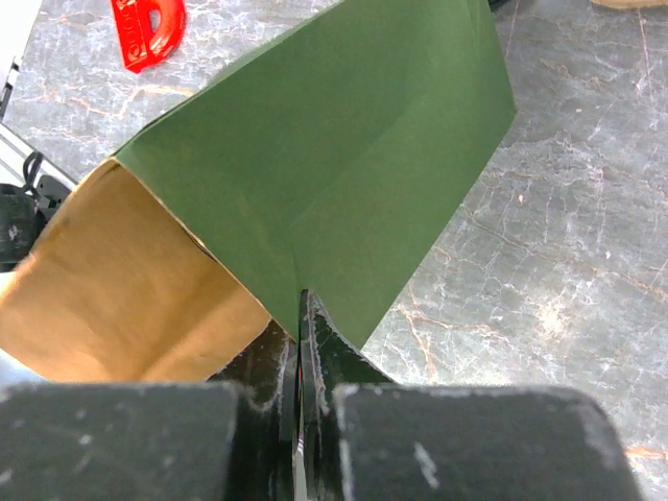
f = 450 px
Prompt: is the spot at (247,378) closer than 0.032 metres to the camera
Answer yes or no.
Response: No.

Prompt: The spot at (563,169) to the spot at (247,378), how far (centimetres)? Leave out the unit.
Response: 34.1

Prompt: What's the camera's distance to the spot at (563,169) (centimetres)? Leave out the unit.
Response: 35.1

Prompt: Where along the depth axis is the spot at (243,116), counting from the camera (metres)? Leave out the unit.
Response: 0.130

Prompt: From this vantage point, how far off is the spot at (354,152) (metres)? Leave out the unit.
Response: 0.170

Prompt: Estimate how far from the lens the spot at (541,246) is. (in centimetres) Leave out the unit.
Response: 35.7

